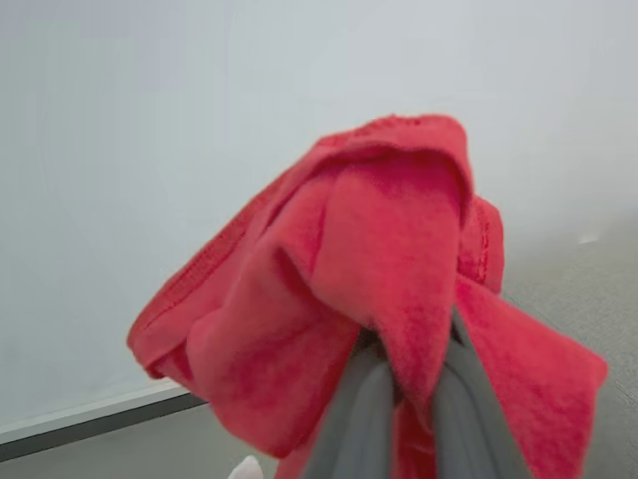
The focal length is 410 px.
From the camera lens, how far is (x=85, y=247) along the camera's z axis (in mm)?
610

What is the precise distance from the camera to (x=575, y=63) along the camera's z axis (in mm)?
719

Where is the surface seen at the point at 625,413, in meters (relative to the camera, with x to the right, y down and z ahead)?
(0.324, 0.188, 0.373)

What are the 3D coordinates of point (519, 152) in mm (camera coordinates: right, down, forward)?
(405, -180, 776)

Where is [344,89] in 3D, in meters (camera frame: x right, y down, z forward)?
(0.040, -0.224, 0.619)

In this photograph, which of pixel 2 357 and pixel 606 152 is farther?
pixel 606 152

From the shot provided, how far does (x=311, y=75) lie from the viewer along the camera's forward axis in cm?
59.6

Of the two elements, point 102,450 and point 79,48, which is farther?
point 102,450

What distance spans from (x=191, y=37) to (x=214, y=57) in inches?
1.27

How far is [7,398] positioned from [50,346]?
107 millimetres

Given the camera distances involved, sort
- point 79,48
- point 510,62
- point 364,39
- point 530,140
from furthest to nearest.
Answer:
1. point 530,140
2. point 510,62
3. point 364,39
4. point 79,48

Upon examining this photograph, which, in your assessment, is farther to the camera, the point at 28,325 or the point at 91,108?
the point at 28,325

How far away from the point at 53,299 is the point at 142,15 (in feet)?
1.29

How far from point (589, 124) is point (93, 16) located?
34.92 inches

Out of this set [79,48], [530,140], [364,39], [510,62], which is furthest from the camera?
[530,140]

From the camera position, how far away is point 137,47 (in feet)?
1.72

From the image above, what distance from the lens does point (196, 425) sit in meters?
0.75

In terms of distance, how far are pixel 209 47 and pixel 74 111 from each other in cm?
17.4

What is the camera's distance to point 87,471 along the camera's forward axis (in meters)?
0.69

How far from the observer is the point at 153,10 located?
513 mm

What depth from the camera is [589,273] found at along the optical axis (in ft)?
1.74

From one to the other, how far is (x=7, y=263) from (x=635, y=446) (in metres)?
0.77

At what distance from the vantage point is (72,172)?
22.20 inches
